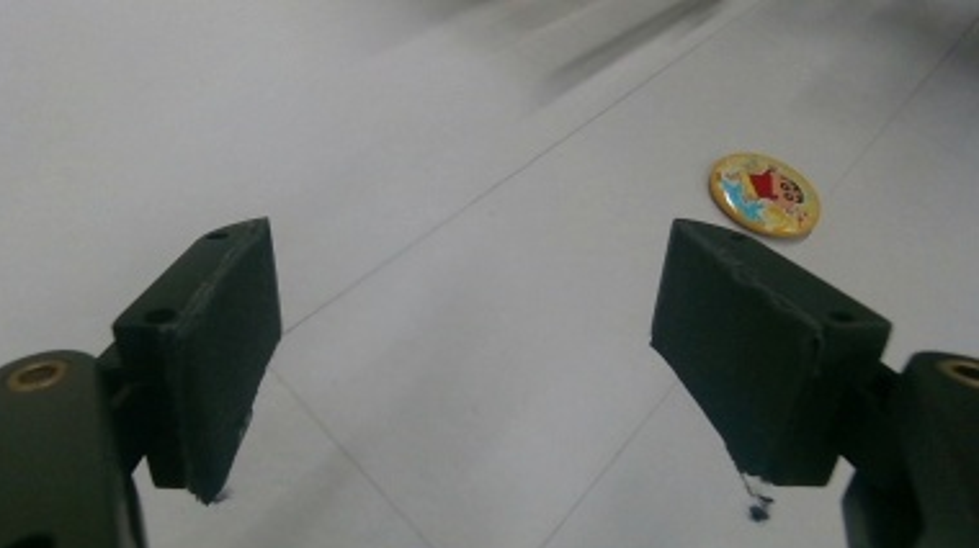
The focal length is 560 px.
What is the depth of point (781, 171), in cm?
22.9
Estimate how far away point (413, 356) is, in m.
0.169
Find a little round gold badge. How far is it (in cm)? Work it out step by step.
Location: (761, 189)
Opposite edges: (711, 172), (818, 218)
Span in the image = √((818 − 711)² + (218 − 172)²) = 116 px
Actual span ≈ 4.4 cm
Distance from the camera = focal length × actual span ÷ span in the image = 560 × 4.4 ÷ 116 = 21.2 cm
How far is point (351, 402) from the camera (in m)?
0.159
